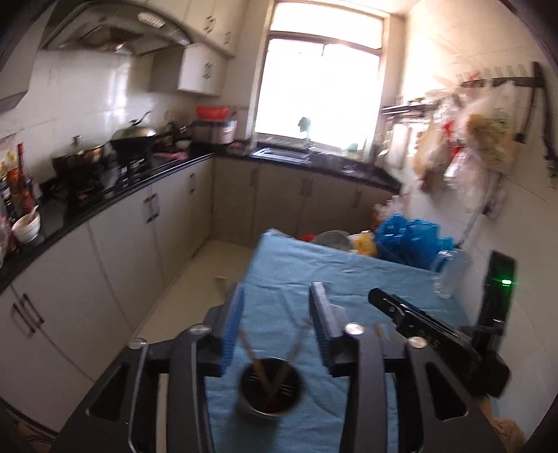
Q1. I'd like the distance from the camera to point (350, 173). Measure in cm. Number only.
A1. 149.7

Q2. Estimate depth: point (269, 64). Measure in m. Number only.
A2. 1.647

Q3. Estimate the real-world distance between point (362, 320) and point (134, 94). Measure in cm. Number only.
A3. 178.0

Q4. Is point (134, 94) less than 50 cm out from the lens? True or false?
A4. False

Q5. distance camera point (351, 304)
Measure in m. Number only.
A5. 0.478

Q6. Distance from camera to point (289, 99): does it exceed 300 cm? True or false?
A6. False

